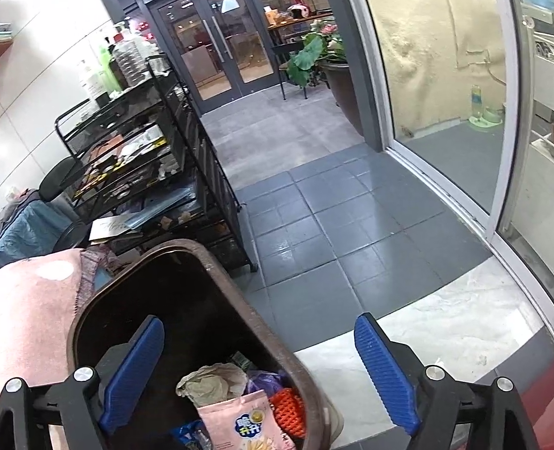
**For this image, determine the depth of the point at (x=268, y=107).**
Approx. 308cm

**Work out how far the bin @ (x=312, y=404) is from the camera's viewpoint.**
Approx. 14cm

**Say the depth of the point at (x=394, y=106).**
Approx. 123cm

**400cm — is the point at (x=260, y=171) closer than that to the camera?**
Yes

**I need to know if the point at (x=468, y=208) is closer than 60cm to the camera.**
No

**Please report the distance between the lens and the point at (x=252, y=130).**
Approx. 264cm

**Give me the direct distance from the point at (x=343, y=201) to the bin @ (x=312, y=404).**
Approx. 118cm

